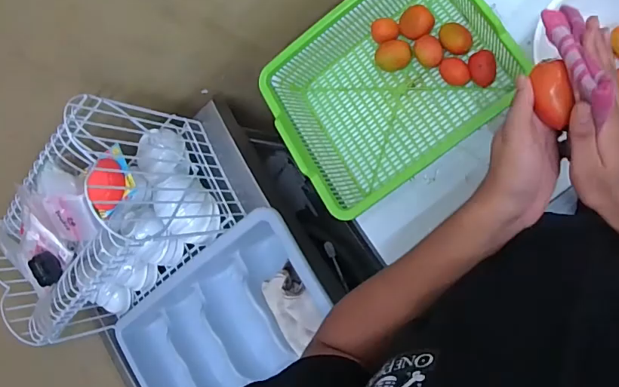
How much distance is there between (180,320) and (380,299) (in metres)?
0.542

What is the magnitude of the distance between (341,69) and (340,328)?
0.443 metres

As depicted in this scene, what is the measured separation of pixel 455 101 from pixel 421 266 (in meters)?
0.350

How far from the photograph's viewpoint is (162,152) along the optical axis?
0.757 m

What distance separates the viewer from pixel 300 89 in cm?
75.2

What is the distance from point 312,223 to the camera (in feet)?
3.387

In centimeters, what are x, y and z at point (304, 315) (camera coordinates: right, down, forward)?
(-1.3, 18.3, 68.9)

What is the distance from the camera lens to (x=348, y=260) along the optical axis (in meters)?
0.947

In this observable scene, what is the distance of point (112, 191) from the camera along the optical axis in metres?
0.599

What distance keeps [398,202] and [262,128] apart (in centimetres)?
36.5

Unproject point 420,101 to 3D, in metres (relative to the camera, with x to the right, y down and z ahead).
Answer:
(0.165, -0.139, 0.673)

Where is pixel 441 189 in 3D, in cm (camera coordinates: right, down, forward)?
(19.7, -0.5, 67.3)

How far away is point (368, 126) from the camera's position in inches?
28.03

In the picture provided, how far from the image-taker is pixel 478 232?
36.0 centimetres

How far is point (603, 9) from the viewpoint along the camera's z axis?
0.494m

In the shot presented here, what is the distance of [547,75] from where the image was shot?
0.336m
